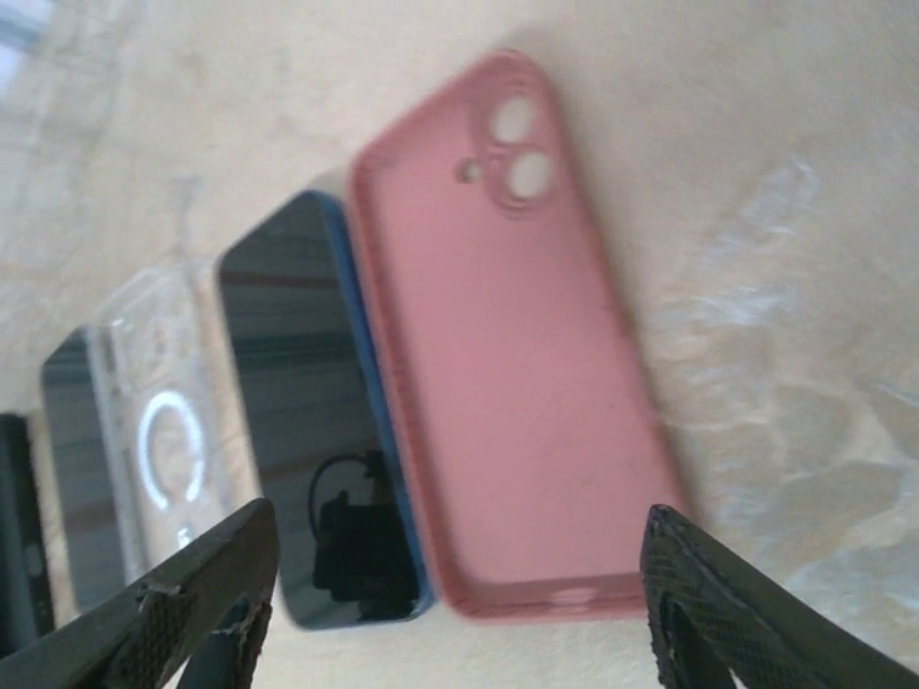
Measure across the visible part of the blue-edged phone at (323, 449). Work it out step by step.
Real size ≈ 14.7 cm
Edge pixels: (270, 219), (364, 623)
Size in the image = √((364 − 270)² + (623 − 219)²) = 415 px
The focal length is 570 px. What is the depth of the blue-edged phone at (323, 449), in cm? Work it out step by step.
Depth = focal length × real size ÷ size in the image = 570 × 14.7 ÷ 415 = 20.2 cm
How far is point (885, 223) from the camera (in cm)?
11.4
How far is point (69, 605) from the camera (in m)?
0.319
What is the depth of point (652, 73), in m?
0.142
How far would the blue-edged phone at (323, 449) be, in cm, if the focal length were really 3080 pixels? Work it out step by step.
Depth = focal length × real size ÷ size in the image = 3080 × 14.7 ÷ 415 = 109.1 cm
